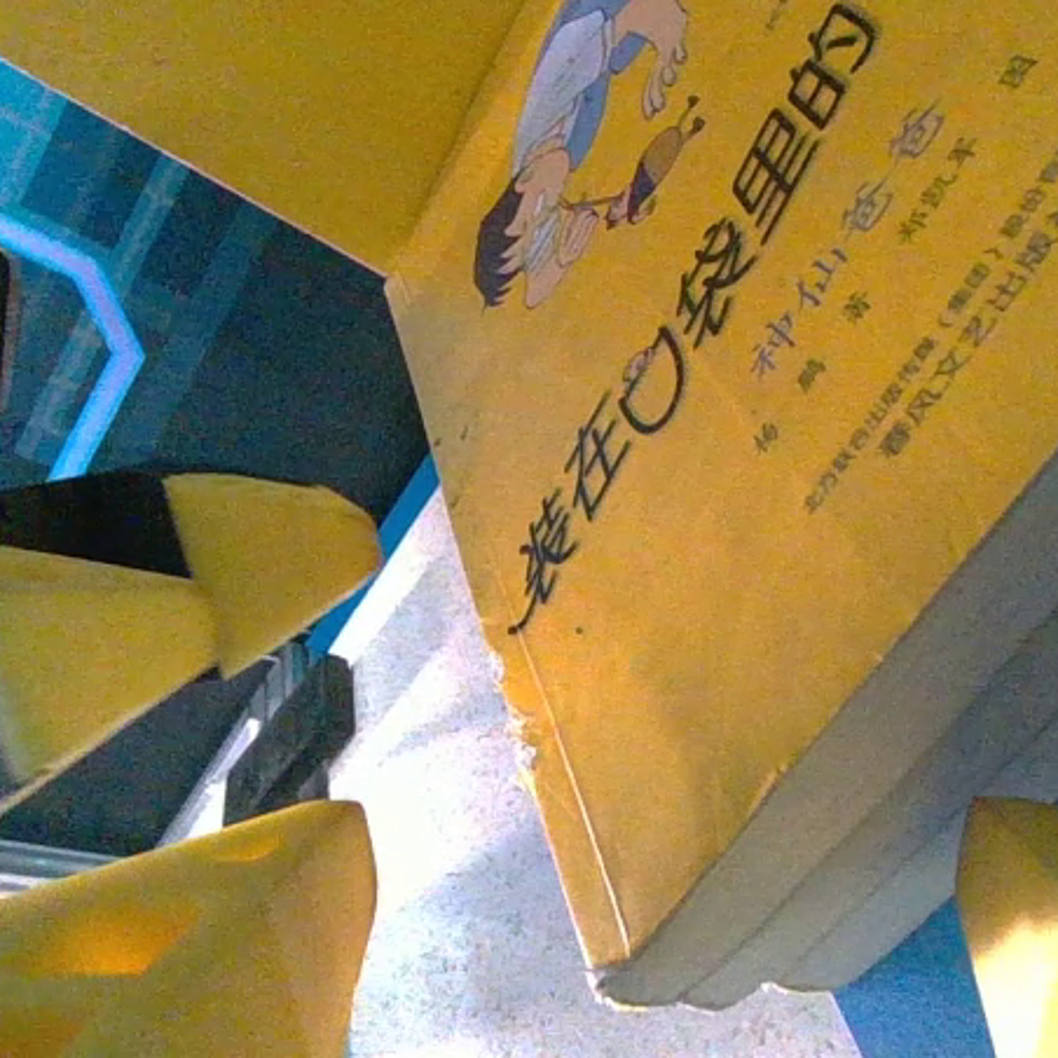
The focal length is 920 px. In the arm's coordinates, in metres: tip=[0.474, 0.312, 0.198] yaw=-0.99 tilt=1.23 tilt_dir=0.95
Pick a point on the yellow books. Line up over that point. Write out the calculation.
Yellow books: at (836, 403)
Where the gripper would land: (665, 846)
Error right in the picture ≈ 0.031 m
Error up in the picture ≈ 0.037 m
Picture right, in the arm's axes = (cos(yaw), sin(yaw)) = (cos(-0.99), sin(-0.99)) = (0.549, -0.836)
Picture up, in the arm's axes = (-sin(yaw), cos(yaw)) = (0.836, 0.549)
Move = error right · picture right + error up · picture up = 0.031 · (0.549, -0.836) + 0.037 · (0.836, 0.549) = (0.048, -0.006) m
New position = tip + move = (0.474, 0.312) + (0.048, -0.006) = (0.522, 0.306) m
Distance to move = √(0.048² + (-0.006)²) = 0.048 m
Lined up before moving (within 0.02 m)? 0.048 ≥ 0.02, so no
